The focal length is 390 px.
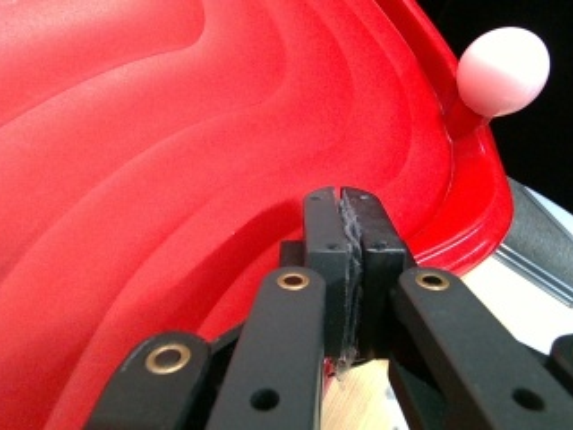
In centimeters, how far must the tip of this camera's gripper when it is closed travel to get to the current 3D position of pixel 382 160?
4.4

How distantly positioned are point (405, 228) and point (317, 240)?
0.07 m

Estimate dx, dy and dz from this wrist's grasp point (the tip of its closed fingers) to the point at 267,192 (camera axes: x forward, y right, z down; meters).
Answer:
(0.007, -0.019, -0.009)

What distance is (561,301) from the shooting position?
0.52 m

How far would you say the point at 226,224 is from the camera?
0.357 ft

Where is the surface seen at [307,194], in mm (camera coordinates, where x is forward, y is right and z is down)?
(111, 6, -6)

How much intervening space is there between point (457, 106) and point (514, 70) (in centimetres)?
2.5

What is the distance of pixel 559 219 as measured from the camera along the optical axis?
57.77 inches

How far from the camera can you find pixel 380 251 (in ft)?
0.26

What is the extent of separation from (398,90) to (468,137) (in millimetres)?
35

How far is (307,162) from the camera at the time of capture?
0.422 ft

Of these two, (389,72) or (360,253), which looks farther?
(389,72)

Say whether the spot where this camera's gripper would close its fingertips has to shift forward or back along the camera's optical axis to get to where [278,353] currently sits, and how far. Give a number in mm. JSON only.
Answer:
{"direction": "back", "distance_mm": 55}

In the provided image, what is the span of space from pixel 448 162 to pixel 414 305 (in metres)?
0.11

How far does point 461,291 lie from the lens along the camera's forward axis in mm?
69

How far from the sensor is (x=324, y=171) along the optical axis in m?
0.13

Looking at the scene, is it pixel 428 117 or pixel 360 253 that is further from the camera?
pixel 428 117

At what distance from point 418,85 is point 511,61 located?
0.119 feet

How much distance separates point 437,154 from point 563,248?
1.61 metres

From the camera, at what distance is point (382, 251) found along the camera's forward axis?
78 millimetres

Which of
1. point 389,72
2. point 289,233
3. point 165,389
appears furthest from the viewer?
point 389,72

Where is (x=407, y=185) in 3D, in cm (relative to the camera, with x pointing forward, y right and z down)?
(14.4, 4.5, -1.1)

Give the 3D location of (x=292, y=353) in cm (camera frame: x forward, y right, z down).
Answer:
(5.6, 0.1, 2.0)

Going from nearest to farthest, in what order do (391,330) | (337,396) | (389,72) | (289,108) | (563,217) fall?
(391,330) < (289,108) < (389,72) < (337,396) < (563,217)

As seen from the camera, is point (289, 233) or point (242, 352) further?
point (289, 233)

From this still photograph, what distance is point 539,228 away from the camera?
4.770ft

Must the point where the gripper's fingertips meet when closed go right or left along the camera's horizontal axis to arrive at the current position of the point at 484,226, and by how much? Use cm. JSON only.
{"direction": "right", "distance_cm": 5.2}
